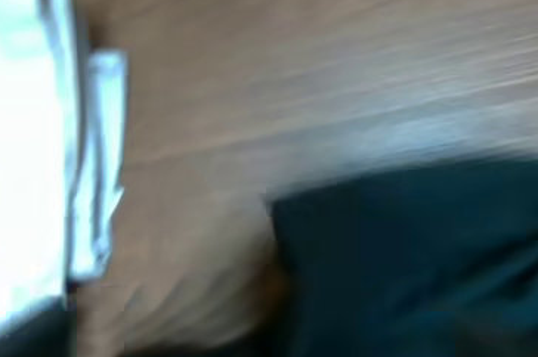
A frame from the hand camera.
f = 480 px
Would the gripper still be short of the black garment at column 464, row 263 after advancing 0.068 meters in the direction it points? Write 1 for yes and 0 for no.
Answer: 1
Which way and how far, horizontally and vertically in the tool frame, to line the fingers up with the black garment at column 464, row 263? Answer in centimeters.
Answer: right 12.3 and down 12.0
